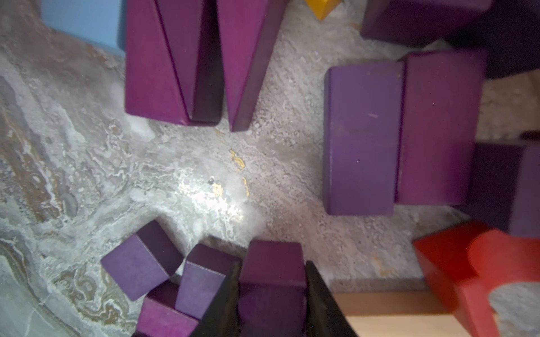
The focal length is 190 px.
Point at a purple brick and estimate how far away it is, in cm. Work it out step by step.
Location: (364, 88)
Opposite edges: (324, 137), (398, 139)
Span in the image = √((398 - 324)² + (139 - 137)²) = 74 px
Actual span ≈ 3.0 cm
Distance from the camera = focal length × actual span / span in the image = 190 × 3.0 / 74 = 7.7 cm
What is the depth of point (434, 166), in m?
0.080
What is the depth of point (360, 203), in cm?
8.5
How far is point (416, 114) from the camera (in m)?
0.077
